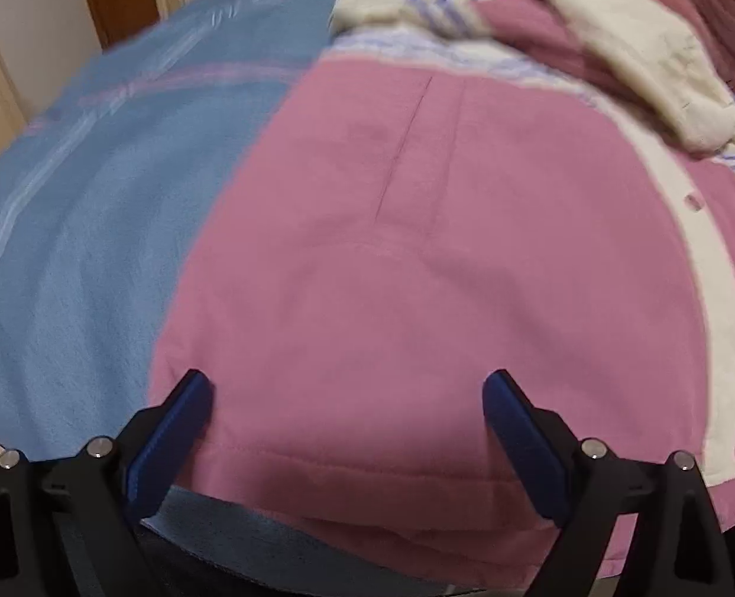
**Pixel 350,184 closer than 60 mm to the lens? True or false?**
false

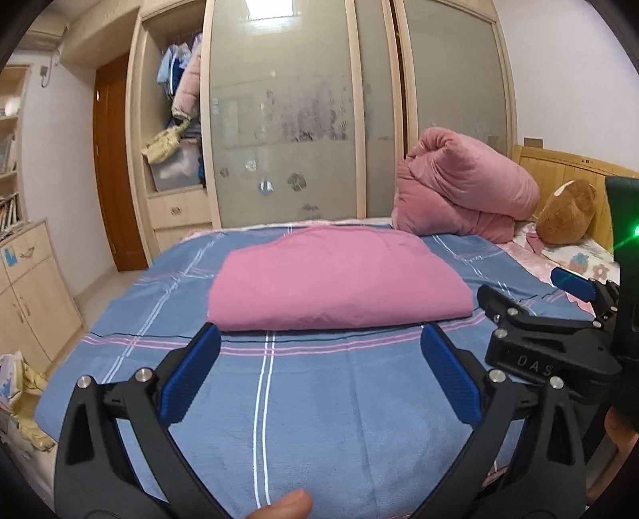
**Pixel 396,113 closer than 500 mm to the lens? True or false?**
false

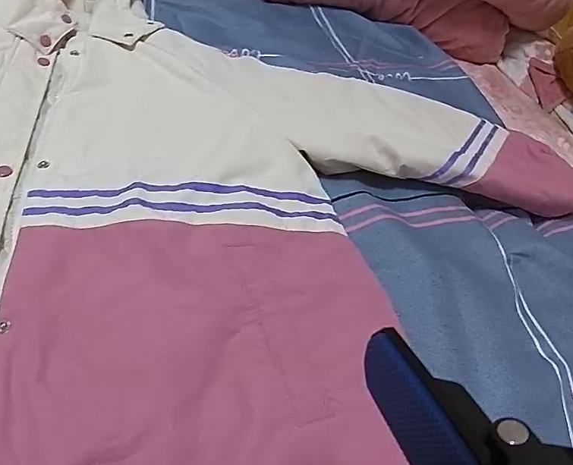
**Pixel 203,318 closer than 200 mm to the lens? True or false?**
false

